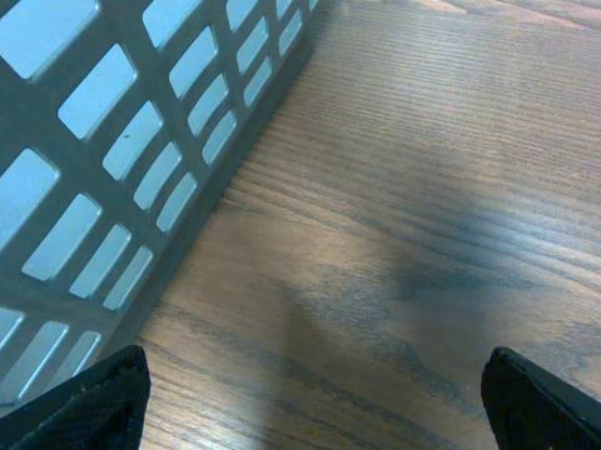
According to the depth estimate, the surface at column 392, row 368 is 17.8 centimeters from the camera.
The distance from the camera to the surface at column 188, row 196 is 19.8 centimeters.
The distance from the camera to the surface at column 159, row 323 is 19.9 centimeters.
